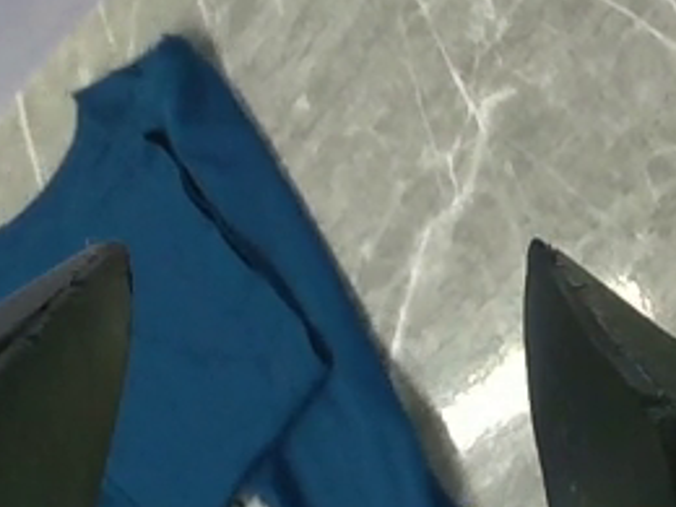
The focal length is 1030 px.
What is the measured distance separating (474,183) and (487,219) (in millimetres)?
17

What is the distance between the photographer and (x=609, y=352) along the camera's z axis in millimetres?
102

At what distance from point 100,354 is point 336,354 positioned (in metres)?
0.364

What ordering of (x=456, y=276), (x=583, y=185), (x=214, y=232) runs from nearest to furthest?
(x=583, y=185) < (x=456, y=276) < (x=214, y=232)

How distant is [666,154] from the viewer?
41.4 centimetres

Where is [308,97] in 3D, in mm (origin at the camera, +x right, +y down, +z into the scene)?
(-15, -77, 500)

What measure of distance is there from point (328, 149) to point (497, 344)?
0.405 ft

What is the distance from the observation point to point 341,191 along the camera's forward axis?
0.494m

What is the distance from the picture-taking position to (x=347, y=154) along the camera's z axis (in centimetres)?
49.1

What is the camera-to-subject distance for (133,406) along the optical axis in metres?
0.544

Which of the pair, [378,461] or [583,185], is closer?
[583,185]

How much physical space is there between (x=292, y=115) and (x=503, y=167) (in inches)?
4.49

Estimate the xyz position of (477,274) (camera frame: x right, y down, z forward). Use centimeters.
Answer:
(6.3, 0.9, 46.2)

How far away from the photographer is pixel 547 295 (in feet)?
0.421

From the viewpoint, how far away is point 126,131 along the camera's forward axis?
0.546 metres

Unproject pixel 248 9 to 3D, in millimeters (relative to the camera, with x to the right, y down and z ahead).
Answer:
(-46, -125, 513)

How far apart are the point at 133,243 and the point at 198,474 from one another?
4.90 inches

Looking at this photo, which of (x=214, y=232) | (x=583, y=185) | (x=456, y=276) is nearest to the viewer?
(x=583, y=185)

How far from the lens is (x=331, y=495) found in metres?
0.504

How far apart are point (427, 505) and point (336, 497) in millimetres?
49

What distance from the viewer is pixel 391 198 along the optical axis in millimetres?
481

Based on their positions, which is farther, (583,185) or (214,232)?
(214,232)

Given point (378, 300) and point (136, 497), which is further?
point (136, 497)
